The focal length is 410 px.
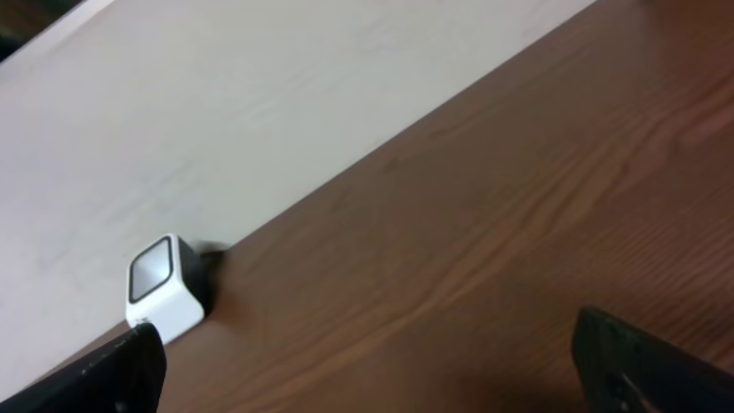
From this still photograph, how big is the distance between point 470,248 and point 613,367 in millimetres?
265

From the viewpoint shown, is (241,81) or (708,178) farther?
(241,81)

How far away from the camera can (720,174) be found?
0.269 metres

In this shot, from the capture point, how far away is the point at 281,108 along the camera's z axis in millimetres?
563

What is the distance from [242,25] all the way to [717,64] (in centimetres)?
49.9

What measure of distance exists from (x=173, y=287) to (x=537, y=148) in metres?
0.432

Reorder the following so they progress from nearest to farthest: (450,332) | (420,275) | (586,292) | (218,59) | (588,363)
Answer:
(588,363)
(586,292)
(450,332)
(420,275)
(218,59)

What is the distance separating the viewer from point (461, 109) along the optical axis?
21.80 inches

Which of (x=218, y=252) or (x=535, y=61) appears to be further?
(x=218, y=252)

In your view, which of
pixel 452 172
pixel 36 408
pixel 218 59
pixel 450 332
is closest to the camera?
pixel 36 408

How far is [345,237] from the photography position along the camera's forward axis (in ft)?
1.533

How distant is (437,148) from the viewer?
1.673ft

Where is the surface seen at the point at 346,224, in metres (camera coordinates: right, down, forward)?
(-0.025, 0.022, 0.488)

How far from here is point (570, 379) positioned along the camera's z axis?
0.222 metres

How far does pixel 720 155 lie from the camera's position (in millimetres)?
279

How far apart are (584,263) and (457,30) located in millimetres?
408

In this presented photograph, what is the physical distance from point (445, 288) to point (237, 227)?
399mm

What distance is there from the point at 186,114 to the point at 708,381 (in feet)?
1.921

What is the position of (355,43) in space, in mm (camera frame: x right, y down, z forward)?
(-16, -221, 547)

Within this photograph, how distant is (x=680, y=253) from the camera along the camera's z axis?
0.797 feet

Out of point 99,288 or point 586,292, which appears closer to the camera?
point 586,292

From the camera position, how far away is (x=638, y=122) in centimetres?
34.7

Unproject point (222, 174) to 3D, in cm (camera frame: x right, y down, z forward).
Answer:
(-21.0, -4.6, 58.5)
